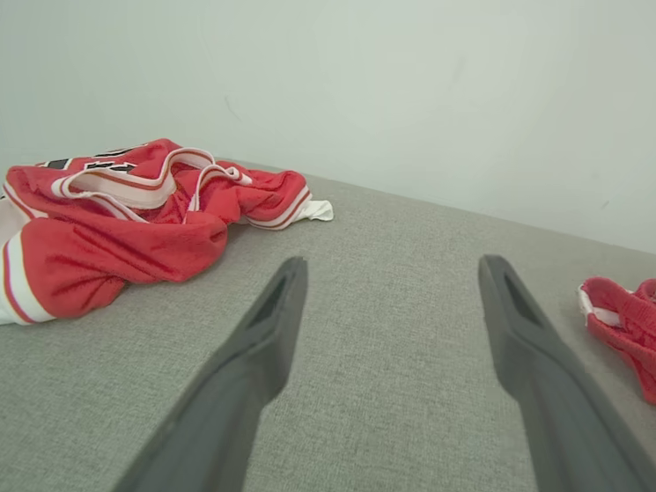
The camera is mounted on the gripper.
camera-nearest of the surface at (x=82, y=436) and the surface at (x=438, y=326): the surface at (x=82, y=436)
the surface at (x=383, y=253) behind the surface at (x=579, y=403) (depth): 300 mm
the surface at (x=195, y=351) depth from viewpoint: 258 mm
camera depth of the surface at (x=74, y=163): 395 mm
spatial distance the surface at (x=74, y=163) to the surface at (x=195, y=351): 236 mm
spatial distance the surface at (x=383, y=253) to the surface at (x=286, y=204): 91 mm
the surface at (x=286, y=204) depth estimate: 367 mm
